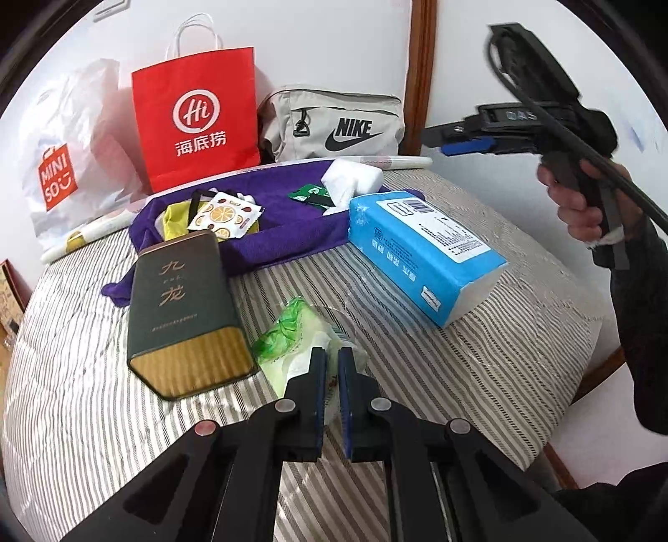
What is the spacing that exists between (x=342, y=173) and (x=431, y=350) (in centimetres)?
27.2

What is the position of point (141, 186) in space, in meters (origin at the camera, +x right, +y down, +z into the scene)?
(-0.363, -0.198, 0.368)

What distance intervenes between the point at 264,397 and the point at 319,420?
0.361 feet

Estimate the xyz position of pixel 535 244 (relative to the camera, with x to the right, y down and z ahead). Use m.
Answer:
(0.384, -0.084, 0.361)

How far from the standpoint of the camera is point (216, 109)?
342mm

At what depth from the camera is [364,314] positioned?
22.6 cm

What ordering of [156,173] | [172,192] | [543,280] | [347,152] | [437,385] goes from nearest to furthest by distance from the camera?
[437,385]
[543,280]
[172,192]
[156,173]
[347,152]

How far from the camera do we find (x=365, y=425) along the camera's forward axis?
71 mm

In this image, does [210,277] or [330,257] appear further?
[330,257]

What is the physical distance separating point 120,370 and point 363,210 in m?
0.282

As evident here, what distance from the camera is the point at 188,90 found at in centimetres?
29.0

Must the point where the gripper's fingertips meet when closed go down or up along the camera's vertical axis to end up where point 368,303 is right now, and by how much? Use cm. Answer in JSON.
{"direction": "up", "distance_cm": 2.1}

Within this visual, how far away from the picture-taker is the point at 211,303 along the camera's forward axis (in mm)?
143

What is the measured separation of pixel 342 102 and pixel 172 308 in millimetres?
523

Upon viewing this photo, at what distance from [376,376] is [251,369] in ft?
0.302

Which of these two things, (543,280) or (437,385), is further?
(543,280)

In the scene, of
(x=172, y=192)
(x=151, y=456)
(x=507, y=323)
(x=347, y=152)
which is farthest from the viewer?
(x=347, y=152)

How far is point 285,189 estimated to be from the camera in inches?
15.64

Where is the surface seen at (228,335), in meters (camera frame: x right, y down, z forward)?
(-0.058, 0.027, 0.137)

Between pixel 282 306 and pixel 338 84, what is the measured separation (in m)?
0.614

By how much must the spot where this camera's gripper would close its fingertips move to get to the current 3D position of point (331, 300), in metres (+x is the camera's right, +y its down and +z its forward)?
(0.002, -0.024, 0.106)

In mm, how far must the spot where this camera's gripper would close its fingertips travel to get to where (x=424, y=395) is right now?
94

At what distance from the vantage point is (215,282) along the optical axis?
0.157 m

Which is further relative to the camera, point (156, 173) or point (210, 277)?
point (156, 173)

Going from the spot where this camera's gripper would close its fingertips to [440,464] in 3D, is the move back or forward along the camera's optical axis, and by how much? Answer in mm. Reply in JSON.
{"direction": "back", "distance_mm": 73}

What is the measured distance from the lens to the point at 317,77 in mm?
472

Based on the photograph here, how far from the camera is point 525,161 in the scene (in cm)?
42.0
